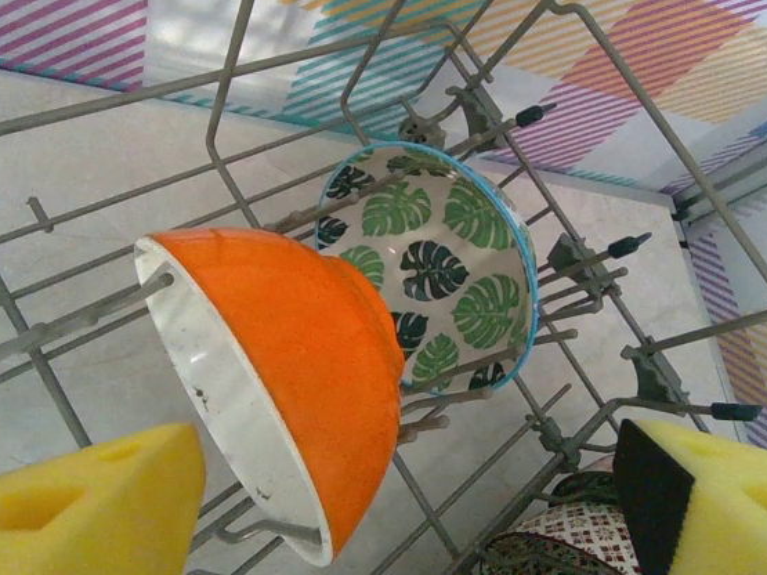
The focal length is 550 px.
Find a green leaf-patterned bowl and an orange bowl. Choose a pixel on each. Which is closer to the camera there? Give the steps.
Green leaf-patterned bowl: at (449, 243), depth ≈ 28.4 cm
Orange bowl: at (297, 354), depth ≈ 14.0 cm
Compare the depths: 14.0 < 28.4
Answer: orange bowl
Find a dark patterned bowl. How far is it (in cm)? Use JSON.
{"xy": [574, 541], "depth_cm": 22.0}
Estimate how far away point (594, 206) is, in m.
0.465
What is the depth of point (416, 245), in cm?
29.5
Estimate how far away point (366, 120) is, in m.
0.390
